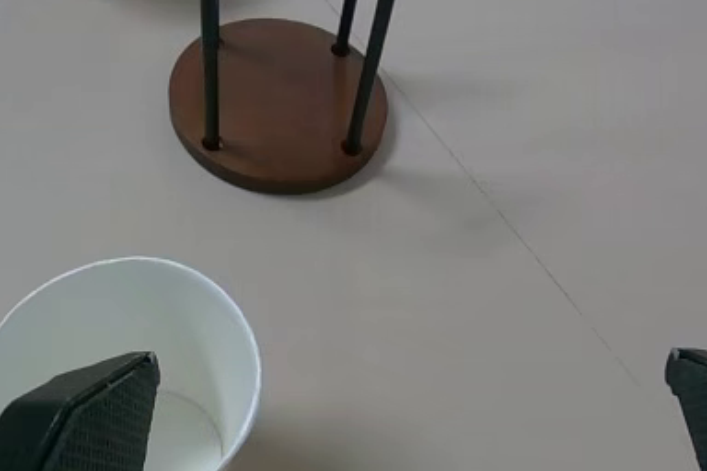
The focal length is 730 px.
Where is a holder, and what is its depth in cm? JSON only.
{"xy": [278, 105], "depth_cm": 34.9}
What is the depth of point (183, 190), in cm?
32.8
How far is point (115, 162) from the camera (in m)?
0.33
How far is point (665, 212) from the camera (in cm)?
36.8
